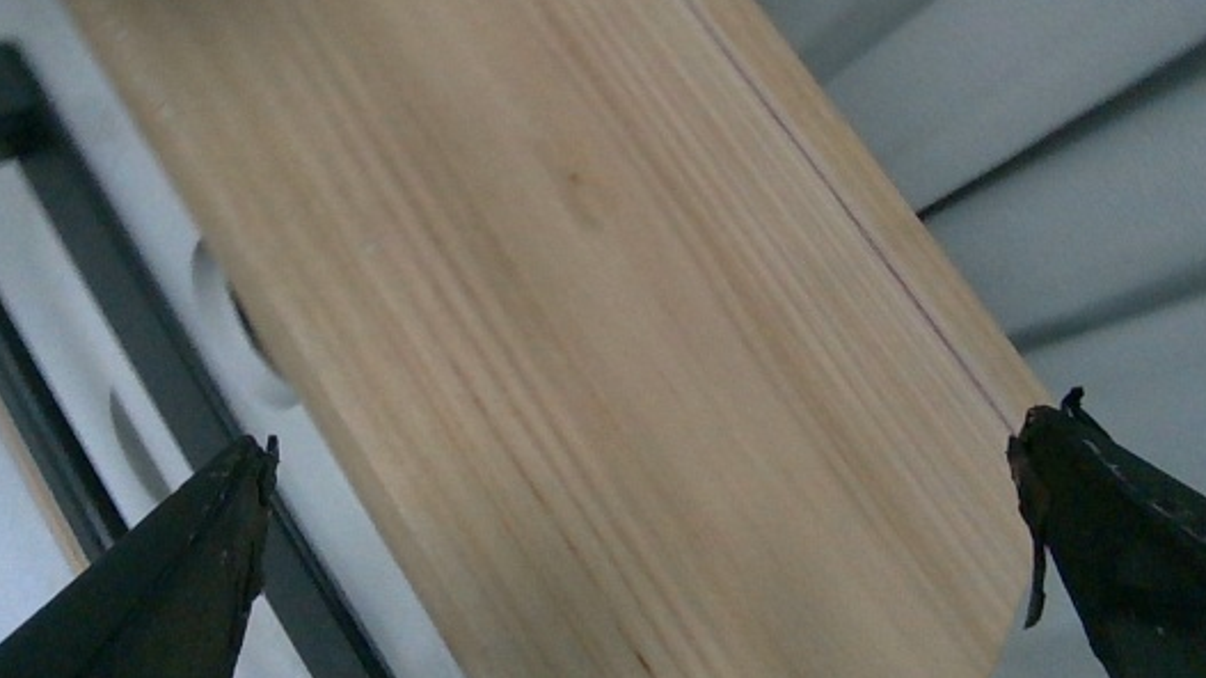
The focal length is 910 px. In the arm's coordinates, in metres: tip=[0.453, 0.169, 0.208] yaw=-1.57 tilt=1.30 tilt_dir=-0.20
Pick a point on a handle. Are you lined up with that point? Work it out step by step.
Handle: pixel (19, 131)
Where the gripper would land, going straight down: (304, 622)
Gap right in the image ≈ -0.073 m
Gap up in the image ≈ 0.105 m
Image right, in the arm's axes = (cos(yaw), sin(yaw)) = (cos(-1.57), sin(-1.57)) = (0.001, -1.000)
Image up, in the arm's axes = (-sin(yaw), cos(yaw)) = (1.000, 0.001)
Move = gap right × image right + gap up × image up = -0.073 × (0.001, -1.000) + 0.105 × (1.000, 0.001) = (0.105, 0.073) m
New position = tip + move = (0.453, 0.169) + (0.105, 0.073) = (0.558, 0.242) m
Length of the move = √(0.105² + 0.073²) = 0.128 m
Lined up (within 0.02 m)? 0.128 ≥ 0.02, so no
